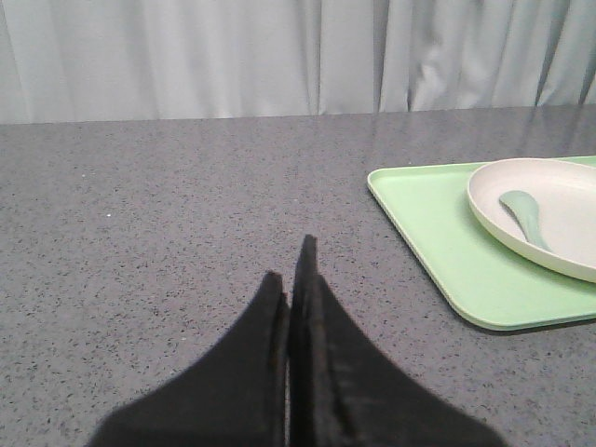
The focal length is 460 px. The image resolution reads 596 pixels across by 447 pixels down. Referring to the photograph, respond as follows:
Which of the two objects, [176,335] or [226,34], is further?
[226,34]

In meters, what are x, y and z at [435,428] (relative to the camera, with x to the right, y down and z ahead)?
(0.017, 0.029, 0.059)

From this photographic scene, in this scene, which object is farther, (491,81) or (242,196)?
(491,81)

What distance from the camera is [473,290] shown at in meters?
0.39

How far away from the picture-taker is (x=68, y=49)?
2.110 ft

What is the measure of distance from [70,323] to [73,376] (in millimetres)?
52

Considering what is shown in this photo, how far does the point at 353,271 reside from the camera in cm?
41.0

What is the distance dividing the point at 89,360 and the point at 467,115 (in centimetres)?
69.4

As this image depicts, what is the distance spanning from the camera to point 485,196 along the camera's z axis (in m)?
0.51

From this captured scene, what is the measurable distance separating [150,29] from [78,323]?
0.46 metres

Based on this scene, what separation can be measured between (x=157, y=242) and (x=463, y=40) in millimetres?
597

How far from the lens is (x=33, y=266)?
15.79 inches

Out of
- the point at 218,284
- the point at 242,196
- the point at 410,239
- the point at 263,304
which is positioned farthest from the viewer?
the point at 242,196

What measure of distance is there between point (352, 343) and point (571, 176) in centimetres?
56.7

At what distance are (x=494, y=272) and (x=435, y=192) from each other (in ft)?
0.48

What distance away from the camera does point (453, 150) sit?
65.7 cm

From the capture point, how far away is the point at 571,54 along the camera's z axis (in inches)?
31.85

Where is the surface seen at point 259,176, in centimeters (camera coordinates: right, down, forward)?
(-4.9, -3.3, 56.4)

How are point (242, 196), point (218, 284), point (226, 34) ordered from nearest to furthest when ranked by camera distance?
point (218, 284) < point (242, 196) < point (226, 34)

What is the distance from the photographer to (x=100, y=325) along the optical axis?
0.34m

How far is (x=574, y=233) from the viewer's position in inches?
18.50

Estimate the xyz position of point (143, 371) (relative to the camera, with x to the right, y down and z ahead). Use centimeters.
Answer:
(-10.5, 11.4, 31.1)

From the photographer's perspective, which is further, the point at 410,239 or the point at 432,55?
the point at 432,55
